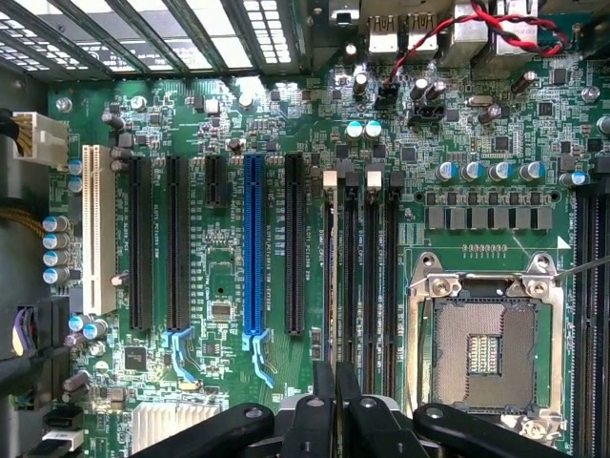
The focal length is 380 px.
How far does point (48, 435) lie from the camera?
0.653 ft

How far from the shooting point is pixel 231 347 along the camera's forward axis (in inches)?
7.84

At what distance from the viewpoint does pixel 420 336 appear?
0.626 ft

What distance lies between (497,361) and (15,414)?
0.251 metres

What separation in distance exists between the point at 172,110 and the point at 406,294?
156mm

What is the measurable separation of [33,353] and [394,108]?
0.653ft

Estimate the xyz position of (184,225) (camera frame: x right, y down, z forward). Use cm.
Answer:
(-6.3, -0.4, 19.8)

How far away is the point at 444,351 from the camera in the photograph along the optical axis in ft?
0.622

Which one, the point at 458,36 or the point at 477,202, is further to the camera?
the point at 477,202

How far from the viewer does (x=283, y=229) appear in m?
0.196

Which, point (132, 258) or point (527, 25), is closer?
point (527, 25)

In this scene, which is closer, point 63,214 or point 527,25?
point 527,25

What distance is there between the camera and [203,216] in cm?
19.9

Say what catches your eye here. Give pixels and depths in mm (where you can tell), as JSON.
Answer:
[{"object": "open CPU socket", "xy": [481, 354], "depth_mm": 188}, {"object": "ram", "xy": [333, 287]}]

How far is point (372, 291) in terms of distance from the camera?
0.192m

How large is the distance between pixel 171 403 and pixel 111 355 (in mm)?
42

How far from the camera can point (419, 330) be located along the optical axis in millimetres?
191

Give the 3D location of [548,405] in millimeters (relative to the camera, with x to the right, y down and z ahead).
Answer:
(123, 87, 186)
